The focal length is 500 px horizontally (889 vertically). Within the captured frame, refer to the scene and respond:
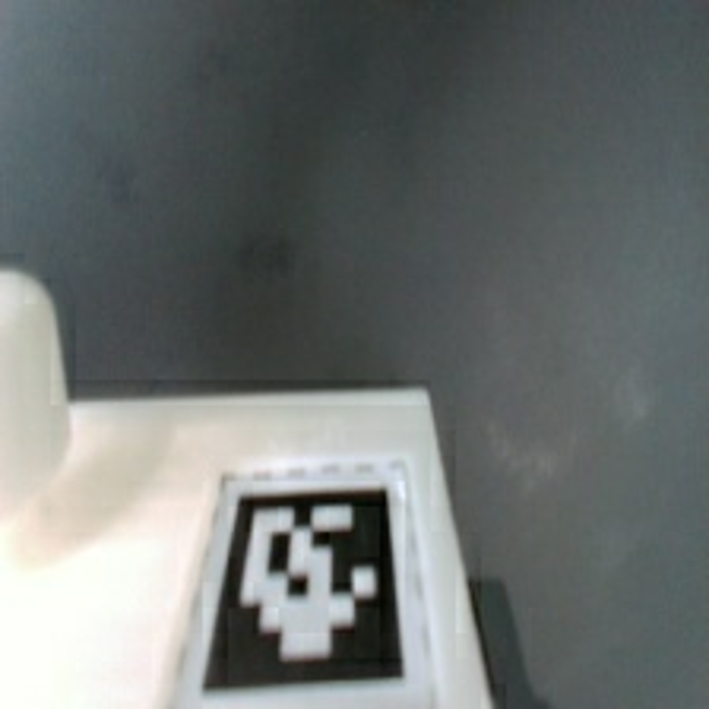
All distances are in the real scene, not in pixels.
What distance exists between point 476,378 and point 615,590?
64 millimetres

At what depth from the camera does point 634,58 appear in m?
0.125

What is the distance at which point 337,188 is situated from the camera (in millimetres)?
132

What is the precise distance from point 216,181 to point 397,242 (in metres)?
0.048

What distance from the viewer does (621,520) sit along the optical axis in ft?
0.507

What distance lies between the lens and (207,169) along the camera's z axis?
130 mm

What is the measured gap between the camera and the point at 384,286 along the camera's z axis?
0.138 meters

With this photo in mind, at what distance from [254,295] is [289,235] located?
1.4 cm

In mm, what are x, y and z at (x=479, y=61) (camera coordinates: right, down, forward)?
(30, -40, 125)

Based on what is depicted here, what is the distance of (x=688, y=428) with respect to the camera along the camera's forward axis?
0.148m

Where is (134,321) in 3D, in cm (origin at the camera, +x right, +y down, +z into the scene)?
(-6.2, -0.4, 13.9)

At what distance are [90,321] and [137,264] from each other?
0.017 meters

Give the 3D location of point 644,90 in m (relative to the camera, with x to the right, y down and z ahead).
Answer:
(0.072, -0.037, 0.127)

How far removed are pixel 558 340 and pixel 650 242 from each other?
0.090 feet

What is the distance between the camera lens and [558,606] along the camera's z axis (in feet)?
0.529

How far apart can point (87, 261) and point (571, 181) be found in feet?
0.425

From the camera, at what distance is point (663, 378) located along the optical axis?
0.473 ft

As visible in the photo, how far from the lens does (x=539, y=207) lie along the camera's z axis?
0.133 m
